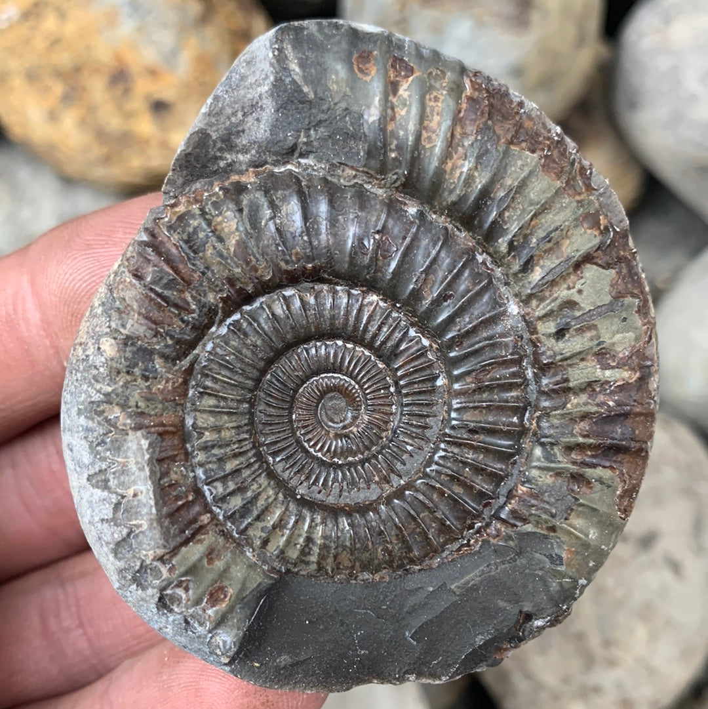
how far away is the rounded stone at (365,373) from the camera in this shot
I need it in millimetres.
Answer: I'd say 125 millimetres.
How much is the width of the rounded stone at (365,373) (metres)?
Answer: Just about 0.070 metres.
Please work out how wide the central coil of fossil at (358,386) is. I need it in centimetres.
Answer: 4.8 centimetres, roughly.
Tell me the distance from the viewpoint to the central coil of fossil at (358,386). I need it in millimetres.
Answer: 125 millimetres.
